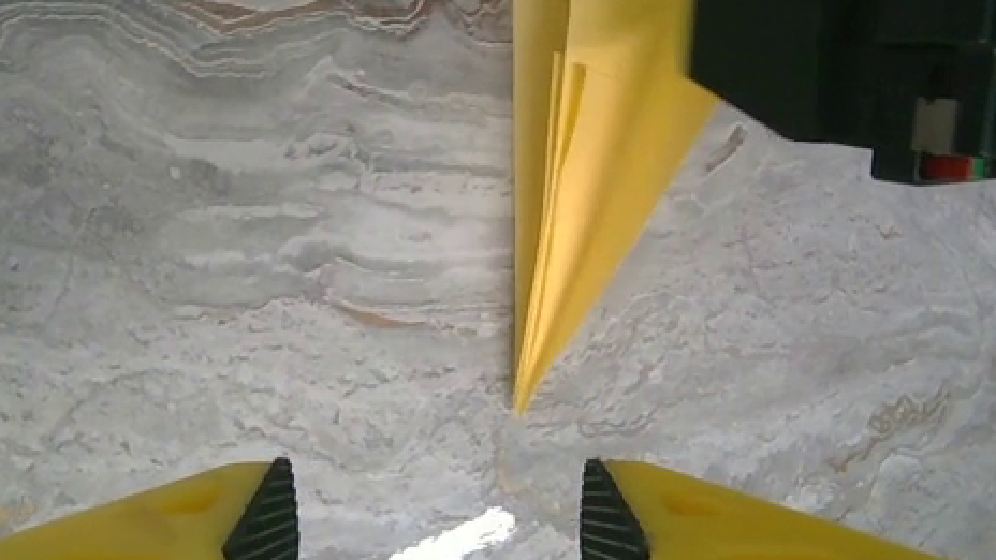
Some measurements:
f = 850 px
**Forward gap along the gripper's axis between gripper tips and the paper plane near [610, 82]?**
About 156 mm.

**I need to center on the paper plane near [610, 82]. Shift left or right?**
Right.

